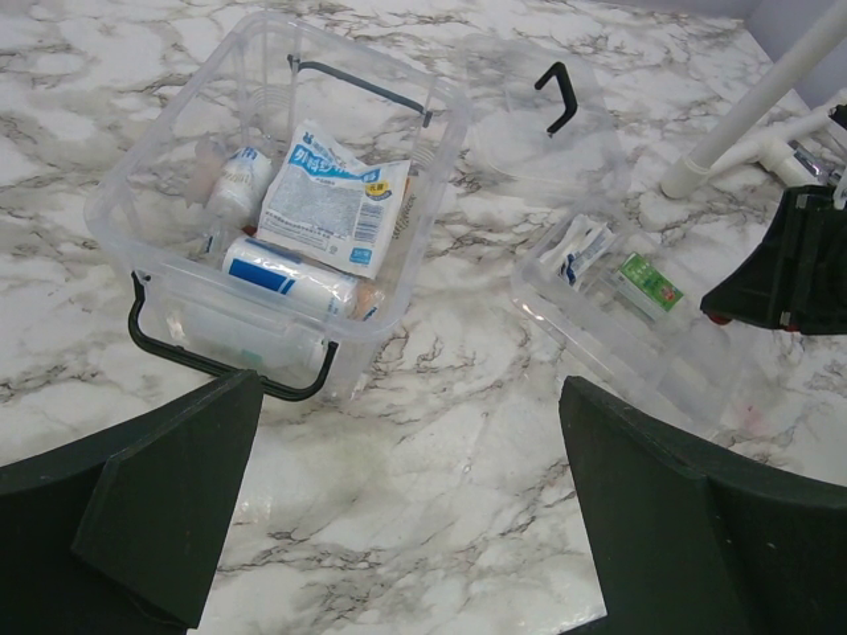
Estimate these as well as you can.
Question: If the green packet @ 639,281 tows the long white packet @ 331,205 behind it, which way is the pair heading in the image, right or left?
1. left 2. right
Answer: 2

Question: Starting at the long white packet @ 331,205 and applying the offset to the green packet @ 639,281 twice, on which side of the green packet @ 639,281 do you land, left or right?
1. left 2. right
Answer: 2

